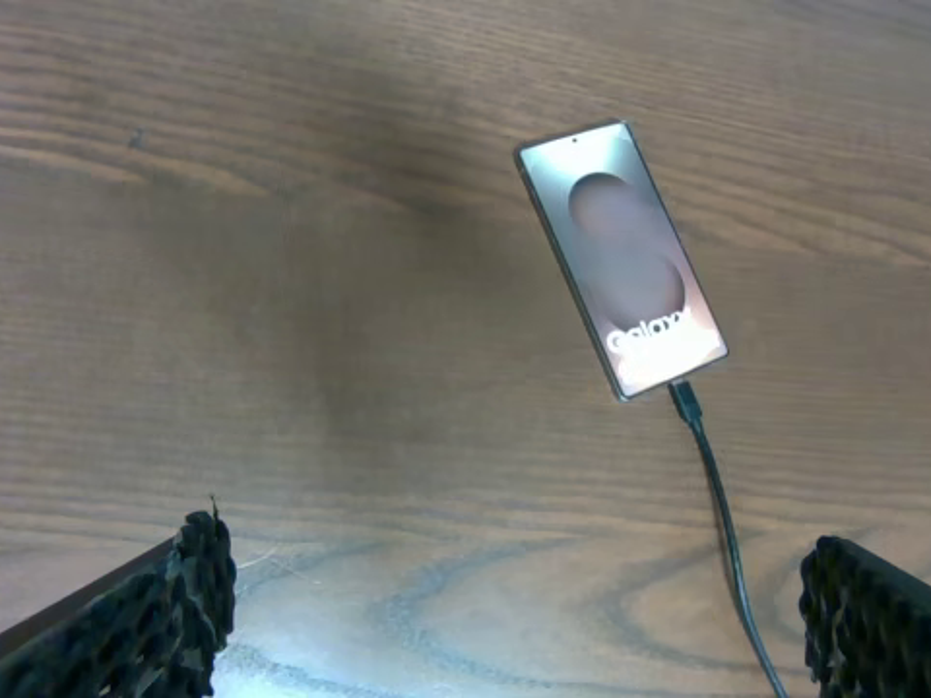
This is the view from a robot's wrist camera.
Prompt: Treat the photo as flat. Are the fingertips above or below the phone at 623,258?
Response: The fingertips appear below the phone at 623,258 in the photo.

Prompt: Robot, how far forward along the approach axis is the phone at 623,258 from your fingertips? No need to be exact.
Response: 29 centimetres ahead.

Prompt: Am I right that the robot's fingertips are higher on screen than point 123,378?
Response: No.

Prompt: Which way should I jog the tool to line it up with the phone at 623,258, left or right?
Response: That's right.

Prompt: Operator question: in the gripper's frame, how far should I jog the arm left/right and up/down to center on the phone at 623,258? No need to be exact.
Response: Shift 5 centimetres right and 4 centimetres down.

